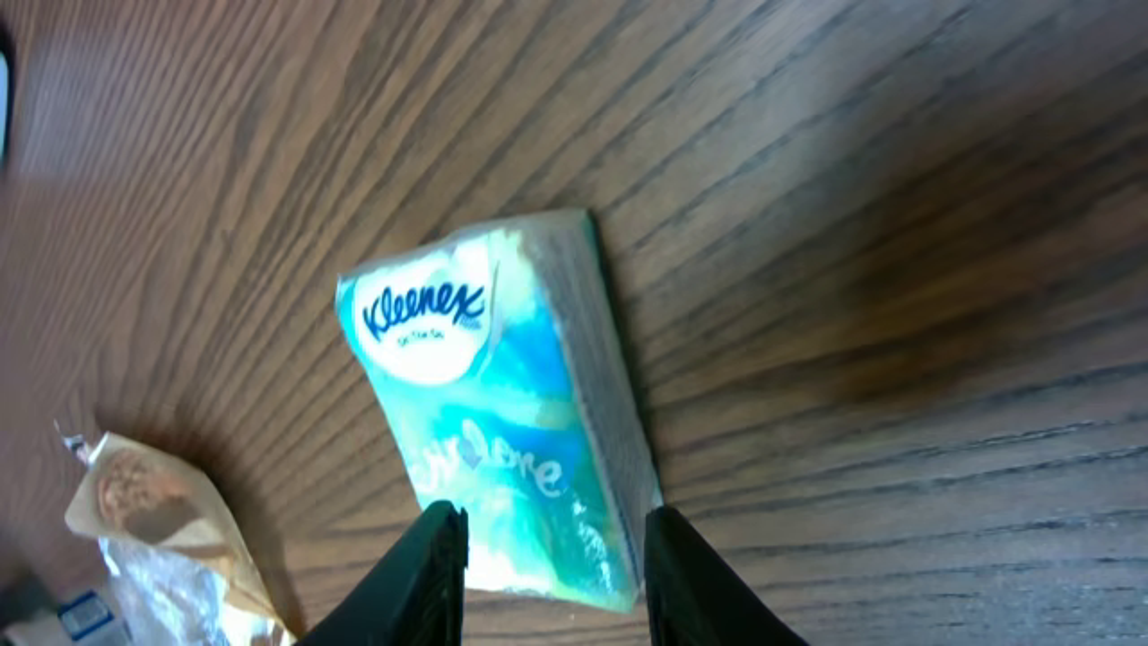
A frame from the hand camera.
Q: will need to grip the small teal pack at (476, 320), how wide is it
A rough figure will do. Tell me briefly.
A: roughly 5 cm
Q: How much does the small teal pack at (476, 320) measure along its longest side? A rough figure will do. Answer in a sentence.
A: It's 7 cm long.
